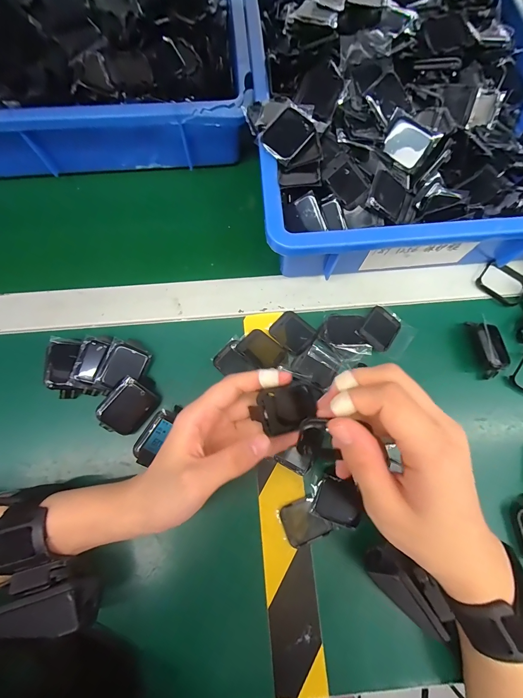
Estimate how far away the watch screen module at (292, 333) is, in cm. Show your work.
Edges: (278, 317), (309, 346)
Physical size ≈ 4.0 cm
Size in the image = √((309 − 278)² + (346 − 317)²) = 42 px
Focal length ≈ 300 px
Depth = focal length × physical size ÷ size in the image = 300 × 4.0 ÷ 42 = 28.6 cm
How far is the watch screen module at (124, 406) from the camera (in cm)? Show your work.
Edges: (144, 386), (108, 430)
Physical size ≈ 4.8 cm
Size in the image = √((144 − 108)² + (430 − 386)²) = 57 px
Depth = focal length × physical size ÷ size in the image = 300 × 4.8 ÷ 57 = 25.3 cm
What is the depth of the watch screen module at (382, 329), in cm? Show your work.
Edges: (395, 316), (372, 349)
Physical size ≈ 3.8 cm
Size in the image = √((395 − 372)² + (349 − 316)²) = 40 px
Depth = focal length × physical size ÷ size in the image = 300 × 3.8 ÷ 40 = 28.5 cm
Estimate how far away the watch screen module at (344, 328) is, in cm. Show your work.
Edges: (322, 325), (362, 325)
Physical size ≈ 3.7 cm
Size in the image = 362 − 322 = 40 px
Depth = focal length × physical size ÷ size in the image = 300 × 3.7 ÷ 40 = 27.8 cm
